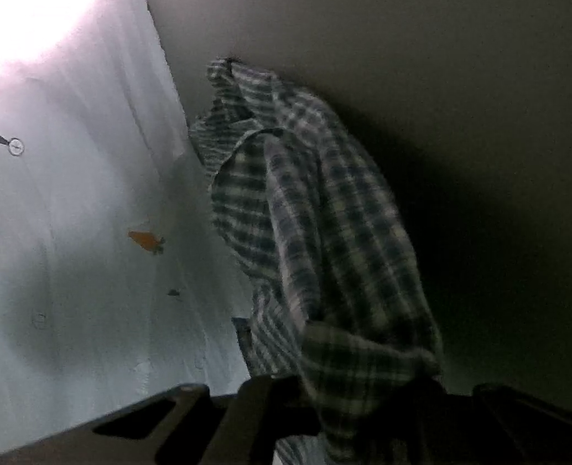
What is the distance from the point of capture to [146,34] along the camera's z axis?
1.671ft

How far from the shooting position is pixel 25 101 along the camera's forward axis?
44.0 centimetres

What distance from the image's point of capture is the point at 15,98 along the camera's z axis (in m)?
0.431

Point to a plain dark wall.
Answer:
(501, 38)

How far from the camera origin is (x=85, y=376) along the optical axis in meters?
0.590

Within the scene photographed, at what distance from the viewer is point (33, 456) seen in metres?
0.057
